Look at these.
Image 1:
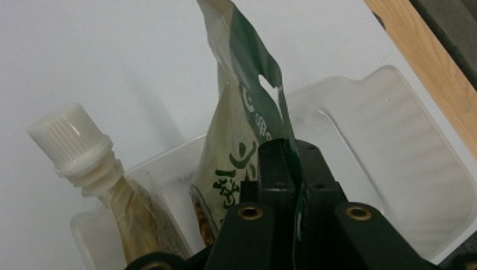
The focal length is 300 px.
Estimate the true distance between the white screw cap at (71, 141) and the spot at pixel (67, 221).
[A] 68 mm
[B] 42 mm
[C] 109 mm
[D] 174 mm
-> [D]
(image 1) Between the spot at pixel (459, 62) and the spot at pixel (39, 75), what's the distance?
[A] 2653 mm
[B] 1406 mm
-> [B]
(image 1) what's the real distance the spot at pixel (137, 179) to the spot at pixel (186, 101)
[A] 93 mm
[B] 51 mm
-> [A]
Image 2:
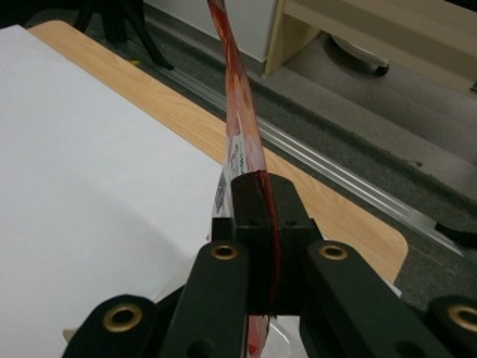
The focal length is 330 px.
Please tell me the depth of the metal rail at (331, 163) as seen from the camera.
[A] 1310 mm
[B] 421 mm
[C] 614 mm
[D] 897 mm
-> [A]
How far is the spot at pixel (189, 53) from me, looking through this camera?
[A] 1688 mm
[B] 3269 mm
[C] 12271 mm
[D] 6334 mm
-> [A]
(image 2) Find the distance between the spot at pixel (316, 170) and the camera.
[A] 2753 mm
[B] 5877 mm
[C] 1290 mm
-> [C]
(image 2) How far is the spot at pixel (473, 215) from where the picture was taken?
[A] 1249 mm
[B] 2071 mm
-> [A]
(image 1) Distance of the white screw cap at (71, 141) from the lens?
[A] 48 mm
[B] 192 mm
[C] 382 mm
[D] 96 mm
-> [D]
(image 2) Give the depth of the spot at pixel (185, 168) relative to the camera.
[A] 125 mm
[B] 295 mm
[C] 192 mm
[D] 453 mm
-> [D]
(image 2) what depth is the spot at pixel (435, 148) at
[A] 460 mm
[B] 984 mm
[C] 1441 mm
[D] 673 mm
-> [C]
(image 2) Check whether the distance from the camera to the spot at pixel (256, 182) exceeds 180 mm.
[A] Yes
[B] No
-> [B]
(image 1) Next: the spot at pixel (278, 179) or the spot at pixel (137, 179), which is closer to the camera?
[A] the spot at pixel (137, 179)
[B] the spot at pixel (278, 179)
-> [B]
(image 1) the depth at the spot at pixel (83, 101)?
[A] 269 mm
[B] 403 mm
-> [A]
